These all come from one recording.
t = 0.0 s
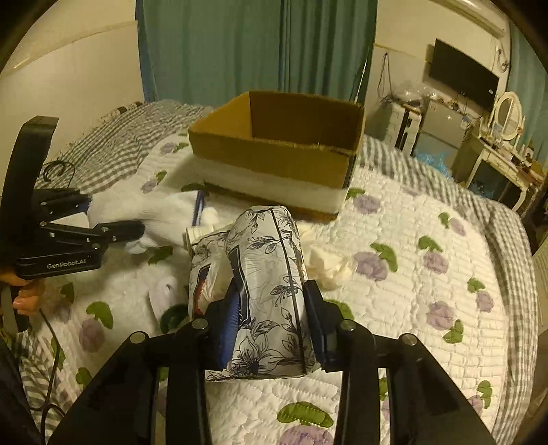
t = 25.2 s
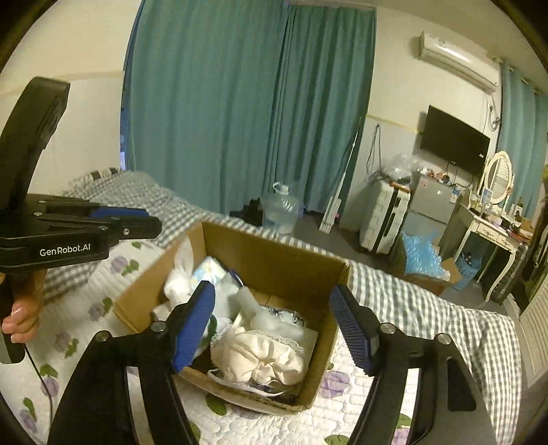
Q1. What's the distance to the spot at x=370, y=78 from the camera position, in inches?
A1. Looks like 56.4 inches.

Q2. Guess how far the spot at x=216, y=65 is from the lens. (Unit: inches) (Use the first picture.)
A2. About 43.1 inches.

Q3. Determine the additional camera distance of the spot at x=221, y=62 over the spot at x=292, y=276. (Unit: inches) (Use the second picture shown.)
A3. About 31.0 inches.

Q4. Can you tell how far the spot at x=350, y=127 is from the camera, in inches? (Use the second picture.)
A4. Around 70.2 inches.

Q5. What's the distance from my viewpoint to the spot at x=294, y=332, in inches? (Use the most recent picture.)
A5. Close to 8.3 inches.

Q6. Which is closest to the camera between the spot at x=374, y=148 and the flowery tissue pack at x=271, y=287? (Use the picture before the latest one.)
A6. the flowery tissue pack at x=271, y=287

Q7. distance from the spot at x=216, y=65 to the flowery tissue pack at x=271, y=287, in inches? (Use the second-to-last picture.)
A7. Straight line: 62.2 inches.

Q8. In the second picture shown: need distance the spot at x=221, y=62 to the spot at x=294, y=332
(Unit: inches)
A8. approx 62.4 inches

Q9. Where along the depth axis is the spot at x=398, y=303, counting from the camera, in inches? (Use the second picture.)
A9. The depth is 13.8 inches.

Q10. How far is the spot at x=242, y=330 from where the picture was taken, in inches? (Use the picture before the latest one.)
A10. Roughly 3.8 inches.

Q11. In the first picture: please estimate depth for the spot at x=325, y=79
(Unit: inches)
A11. I'd say 67.4 inches.

